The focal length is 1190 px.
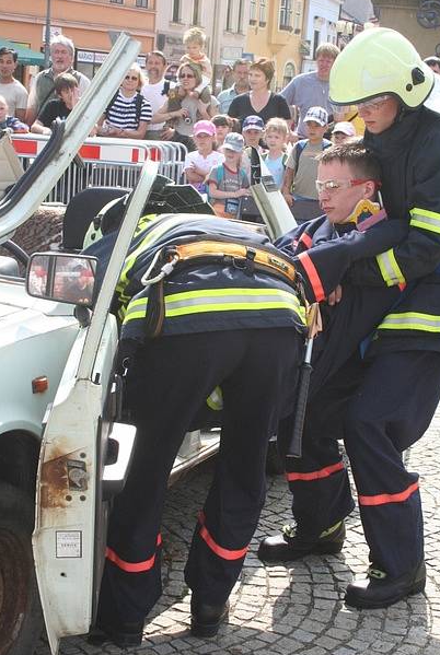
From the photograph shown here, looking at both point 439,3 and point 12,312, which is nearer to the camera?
point 12,312

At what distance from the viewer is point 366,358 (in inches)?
190

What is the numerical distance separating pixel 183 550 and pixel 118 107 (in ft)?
21.8

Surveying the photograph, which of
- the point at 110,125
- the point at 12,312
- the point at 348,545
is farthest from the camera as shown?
the point at 110,125

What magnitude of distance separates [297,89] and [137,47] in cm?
822

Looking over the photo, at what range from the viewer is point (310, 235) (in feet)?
15.5

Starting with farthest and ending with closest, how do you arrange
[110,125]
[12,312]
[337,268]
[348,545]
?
[110,125] → [348,545] → [337,268] → [12,312]

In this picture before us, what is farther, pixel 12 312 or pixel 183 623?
pixel 183 623

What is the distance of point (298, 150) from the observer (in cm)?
1009

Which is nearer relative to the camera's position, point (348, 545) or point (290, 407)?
point (290, 407)

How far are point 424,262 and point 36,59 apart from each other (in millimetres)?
35077

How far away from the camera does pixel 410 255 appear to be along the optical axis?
442 centimetres

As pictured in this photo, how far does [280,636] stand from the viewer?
4.35m

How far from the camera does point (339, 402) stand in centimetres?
488

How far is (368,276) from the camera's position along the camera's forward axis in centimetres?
448

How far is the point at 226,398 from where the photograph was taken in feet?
13.4

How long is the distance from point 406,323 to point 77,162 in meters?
4.08

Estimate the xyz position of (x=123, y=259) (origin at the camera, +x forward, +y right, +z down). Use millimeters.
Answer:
(3435, -280, -196)

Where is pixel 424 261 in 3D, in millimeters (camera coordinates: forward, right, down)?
(4447, 766, -246)

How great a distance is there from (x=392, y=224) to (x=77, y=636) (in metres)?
1.91

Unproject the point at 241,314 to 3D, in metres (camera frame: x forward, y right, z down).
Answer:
(3.83, 0.07, -0.04)

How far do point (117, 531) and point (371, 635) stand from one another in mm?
1072

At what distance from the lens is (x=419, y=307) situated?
15.1 feet
